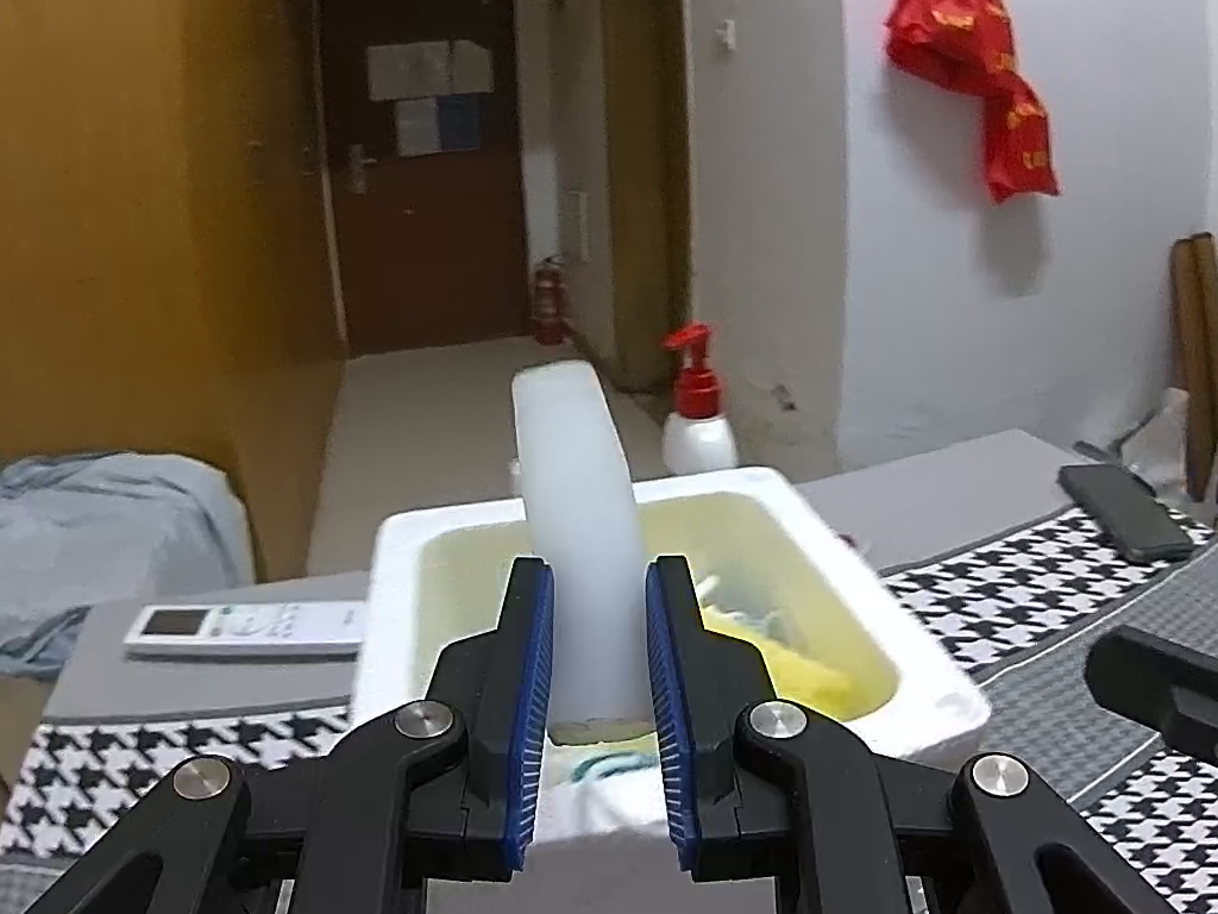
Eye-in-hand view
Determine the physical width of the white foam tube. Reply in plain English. My estimate is 0.7 in.
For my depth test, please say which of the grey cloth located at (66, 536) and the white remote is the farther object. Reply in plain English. The grey cloth is farther.
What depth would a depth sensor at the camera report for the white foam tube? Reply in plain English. That's 4.9 in.
